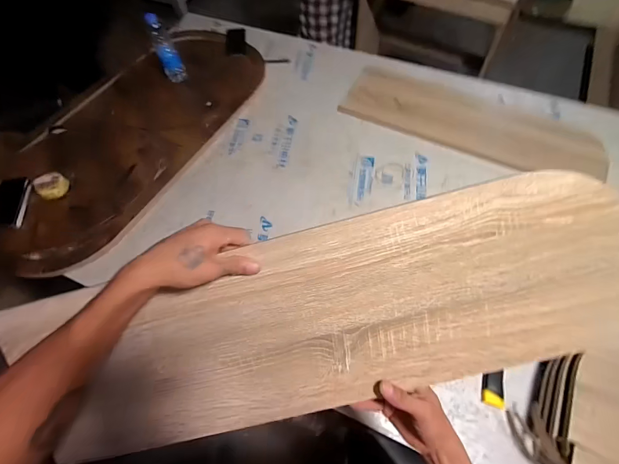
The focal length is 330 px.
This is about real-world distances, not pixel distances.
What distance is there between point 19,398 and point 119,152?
85.9 centimetres

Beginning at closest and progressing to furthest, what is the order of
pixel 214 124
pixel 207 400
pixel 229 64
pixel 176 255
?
pixel 176 255 < pixel 207 400 < pixel 214 124 < pixel 229 64

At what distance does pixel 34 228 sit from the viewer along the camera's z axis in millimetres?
879

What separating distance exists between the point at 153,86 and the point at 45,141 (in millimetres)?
370

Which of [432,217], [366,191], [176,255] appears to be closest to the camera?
[176,255]

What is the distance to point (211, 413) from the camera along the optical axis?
0.437m

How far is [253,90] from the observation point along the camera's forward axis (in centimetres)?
111.8

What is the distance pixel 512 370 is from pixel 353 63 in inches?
43.70

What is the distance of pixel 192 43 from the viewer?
47.46 inches

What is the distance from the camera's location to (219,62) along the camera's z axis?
3.822 ft

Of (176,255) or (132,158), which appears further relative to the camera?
(132,158)

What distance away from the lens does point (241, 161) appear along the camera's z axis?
989mm

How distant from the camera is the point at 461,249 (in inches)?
15.07

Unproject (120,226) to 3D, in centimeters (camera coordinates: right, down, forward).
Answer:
(-50.8, -1.5, 87.9)

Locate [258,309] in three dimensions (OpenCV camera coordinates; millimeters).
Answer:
(-63, 96, 407)

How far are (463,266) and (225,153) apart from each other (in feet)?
2.644

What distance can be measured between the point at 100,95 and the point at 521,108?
4.523ft

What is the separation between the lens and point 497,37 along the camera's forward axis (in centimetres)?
139.4

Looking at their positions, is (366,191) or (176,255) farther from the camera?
(366,191)

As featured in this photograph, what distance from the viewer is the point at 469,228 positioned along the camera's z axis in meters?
0.378

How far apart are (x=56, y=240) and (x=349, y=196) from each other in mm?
804

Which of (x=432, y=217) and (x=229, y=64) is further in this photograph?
(x=229, y=64)

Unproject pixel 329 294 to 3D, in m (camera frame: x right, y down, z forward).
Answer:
(0.024, 0.077, 0.400)
